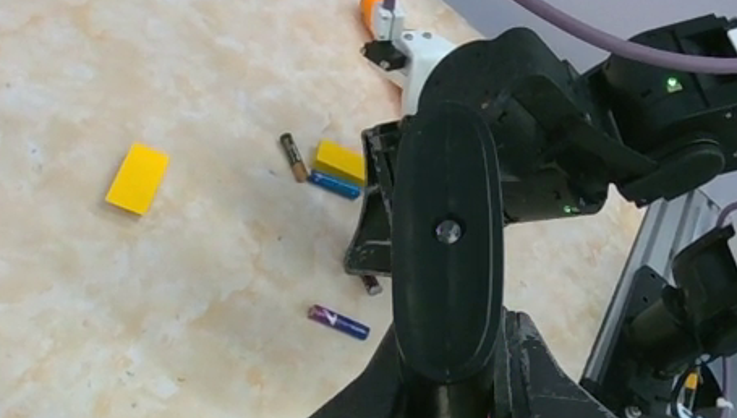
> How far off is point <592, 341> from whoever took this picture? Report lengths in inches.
23.9 in
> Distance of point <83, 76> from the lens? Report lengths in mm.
530 mm
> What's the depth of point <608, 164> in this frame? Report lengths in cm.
35.1 cm
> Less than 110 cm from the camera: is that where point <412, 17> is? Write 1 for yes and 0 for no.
1
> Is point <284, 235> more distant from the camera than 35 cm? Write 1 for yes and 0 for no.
1
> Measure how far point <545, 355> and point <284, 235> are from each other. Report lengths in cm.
41.0 cm
